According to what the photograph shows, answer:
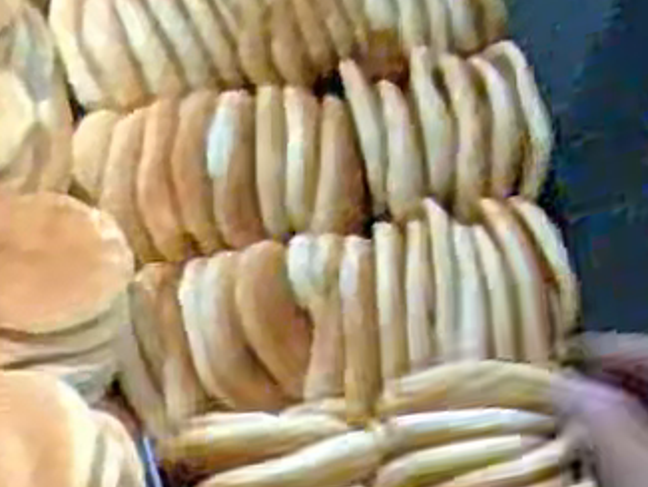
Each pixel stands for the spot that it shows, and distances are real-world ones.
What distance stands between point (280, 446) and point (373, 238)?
0.673 ft

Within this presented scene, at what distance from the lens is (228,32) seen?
128.3 centimetres

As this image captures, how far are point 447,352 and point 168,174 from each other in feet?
0.994

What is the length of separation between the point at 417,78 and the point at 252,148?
0.540 ft

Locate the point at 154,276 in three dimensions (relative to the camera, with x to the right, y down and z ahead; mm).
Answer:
(-150, 29, 1176)

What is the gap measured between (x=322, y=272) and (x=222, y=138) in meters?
0.161

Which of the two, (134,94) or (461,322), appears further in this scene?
(134,94)

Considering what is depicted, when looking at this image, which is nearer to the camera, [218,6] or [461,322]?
[461,322]

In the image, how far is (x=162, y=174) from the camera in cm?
121.1

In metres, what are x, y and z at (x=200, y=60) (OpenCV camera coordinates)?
(-0.118, -0.173, 1.278)

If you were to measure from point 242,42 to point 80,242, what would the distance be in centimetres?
31.8

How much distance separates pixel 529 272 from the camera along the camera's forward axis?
1164mm

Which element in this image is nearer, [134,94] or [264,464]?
[264,464]

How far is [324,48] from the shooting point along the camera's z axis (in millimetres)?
1273

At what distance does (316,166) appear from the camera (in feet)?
4.044

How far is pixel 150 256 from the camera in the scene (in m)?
1.192

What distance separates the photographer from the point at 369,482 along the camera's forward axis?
3.628 feet

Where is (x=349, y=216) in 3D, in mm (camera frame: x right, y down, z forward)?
(23, -24, 1215)

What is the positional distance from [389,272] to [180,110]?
253 mm

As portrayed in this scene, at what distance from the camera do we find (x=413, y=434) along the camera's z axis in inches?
43.45

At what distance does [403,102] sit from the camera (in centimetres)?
124.6
